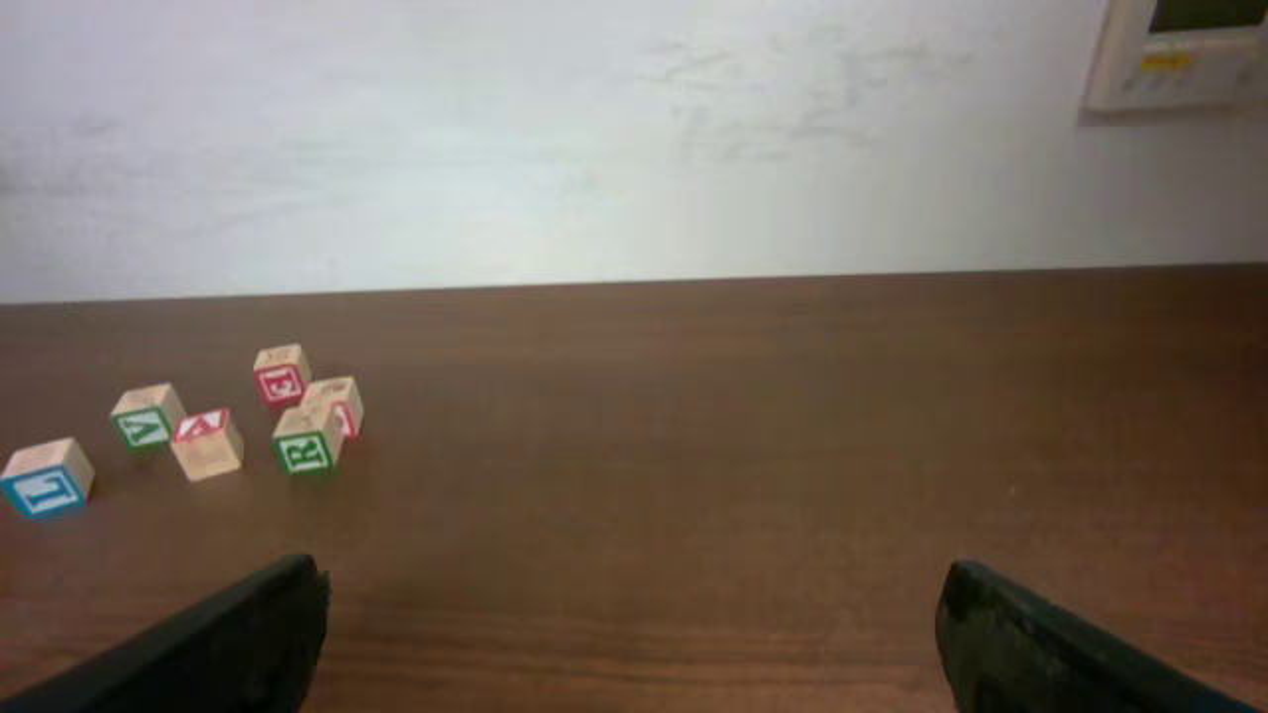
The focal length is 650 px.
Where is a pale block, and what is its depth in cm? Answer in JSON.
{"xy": [209, 438], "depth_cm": 39.0}
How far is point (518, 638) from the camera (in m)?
0.285
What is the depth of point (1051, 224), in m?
0.581
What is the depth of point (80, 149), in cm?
59.6
